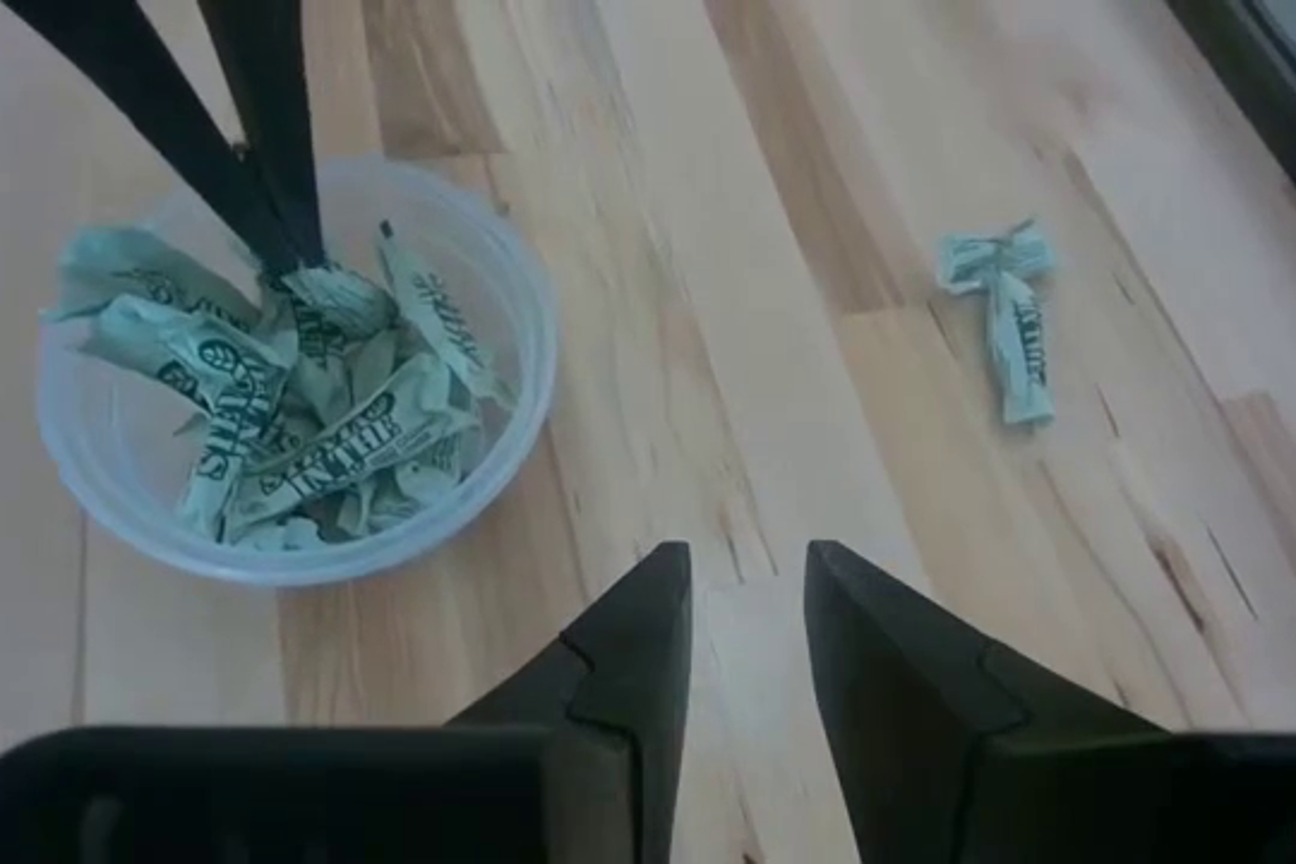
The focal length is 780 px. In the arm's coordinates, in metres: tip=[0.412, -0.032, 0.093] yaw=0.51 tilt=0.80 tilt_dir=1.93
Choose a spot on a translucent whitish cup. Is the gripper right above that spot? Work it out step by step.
Translucent whitish cup: pixel (109, 416)
Spot straight below the gripper: (653, 676)
Gap right in the picture ≈ -0.123 m
Gap up in the picture ≈ 0.042 m
Picture right, in the arm's axes = (cos(yaw), sin(yaw)) = (cos(0.51), sin(0.51)) = (0.873, 0.488)
Picture up, in the arm's axes = (-sin(yaw), cos(yaw)) = (-0.488, 0.873)
Move = gap right · picture right + gap up · picture up = -0.123 · (0.873, 0.488) + 0.042 · (-0.488, 0.873) = (-0.128, -0.023) m
Target = tip + move = (0.412, -0.032) + (-0.128, -0.023) = (0.284, -0.055) m
Length of the move = √((-0.128)² + (-0.023)²) = 0.130 m
Lined up (within 0.02 m)? 0.130 ≥ 0.02, so no
